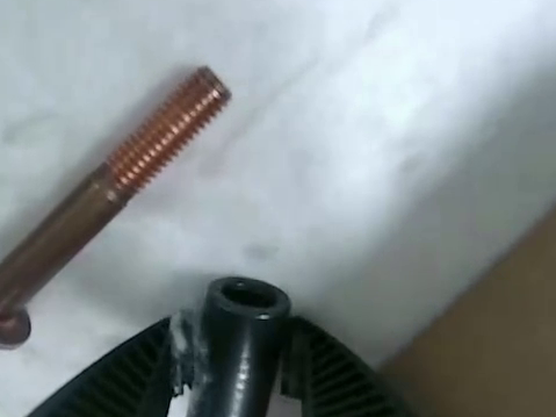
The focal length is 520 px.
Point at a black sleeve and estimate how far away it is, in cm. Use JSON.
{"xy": [237, 371], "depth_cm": 10.7}
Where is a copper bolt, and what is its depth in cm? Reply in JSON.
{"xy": [76, 228], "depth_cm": 9.9}
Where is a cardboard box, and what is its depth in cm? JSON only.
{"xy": [505, 359], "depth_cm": 9.4}
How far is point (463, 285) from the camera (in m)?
0.113
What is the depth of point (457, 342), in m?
0.107
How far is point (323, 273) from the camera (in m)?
0.112
